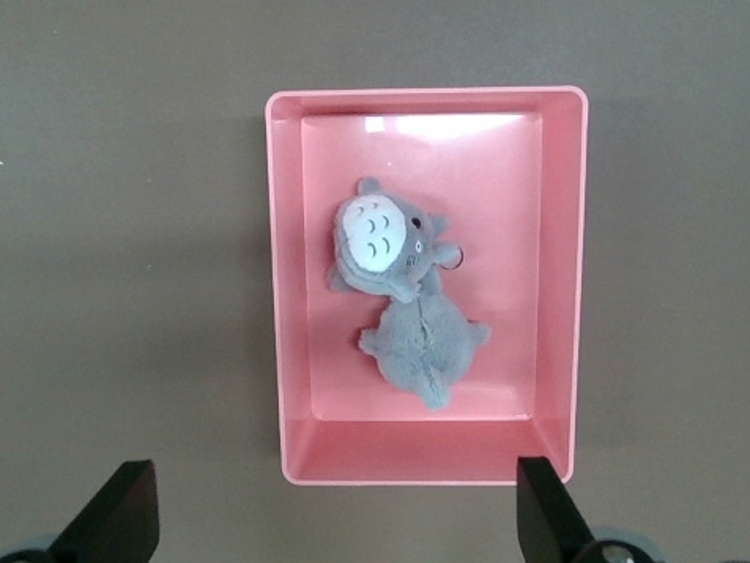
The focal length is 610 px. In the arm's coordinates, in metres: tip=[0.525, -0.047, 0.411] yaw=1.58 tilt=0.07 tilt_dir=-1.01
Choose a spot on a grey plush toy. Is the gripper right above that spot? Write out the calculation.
Grey plush toy: pixel (389, 248)
Going straight down, the gripper lands at: (384, 257)
Error right in the image ≈ 0.004 m
Error up in the image ≈ 0.007 m
Image right, in the arm's axes = (cos(yaw), sin(yaw)) = (cos(1.58), sin(1.58)) = (-0.009, 1.000)
Image up, in the arm's axes = (-sin(yaw), cos(yaw)) = (-1.000, -0.009)
Move = error right · image right + error up · image up = 0.004 · (-0.009, 1.000) + 0.007 · (-1.000, -0.009) = (-0.007, 0.004) m
Target = tip + move = (0.525, -0.047) + (-0.007, 0.004) = (0.518, -0.043) m
Length of the move = √((-0.007)² + 0.004²) = 0.008 m
Lined up (within 0.02 m)? 0.008 < 0.02, so yes
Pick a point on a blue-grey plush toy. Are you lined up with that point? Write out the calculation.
Blue-grey plush toy: pixel (424, 346)
Going straight down, the gripper lands at: (384, 257)
Error right in the image ≈ 0.032 m
Error up in the image ≈ -0.078 m
Image right, in the arm's axes = (cos(yaw), sin(yaw)) = (cos(1.58), sin(1.58)) = (-0.009, 1.000)
Image up, in the arm's axes = (-sin(yaw), cos(yaw)) = (-1.000, -0.009)
Move = error right · image right + error up · image up = 0.032 · (-0.009, 1.000) + (-0.078) · (-1.000, -0.009) = (0.078, 0.033) m
Target = tip + move = (0.525, -0.047) + (0.078, 0.033) = (0.603, -0.014) m
Length of the move = √(0.078² + 0.033²) = 0.085 m
Lined up (within 0.02 m)? 0.085 ≥ 0.02, so no
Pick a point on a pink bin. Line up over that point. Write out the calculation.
Pink bin: pixel (490, 158)
Going straight down, the gripper lands at: (384, 257)
Error right in the image ≈ 0.095 m
Error up in the image ≈ 0.077 m
Image right, in the arm's axes = (cos(yaw), sin(yaw)) = (cos(1.58), sin(1.58)) = (-0.009, 1.000)
Image up, in the arm's axes = (-sin(yaw), cos(yaw)) = (-1.000, -0.009)
Move = error right · image right + error up · image up = 0.095 · (-0.009, 1.000) + 0.077 · (-1.000, -0.009) = (-0.078, 0.094) m
Target = tip + move = (0.525, -0.047) + (-0.078, 0.094) = (0.447, 0.047) m
Length of the move = √((-0.078)² + 0.094²) = 0.122 m
Lined up to begin with (within 0.02 m)? 0.122 ≥ 0.02, so no
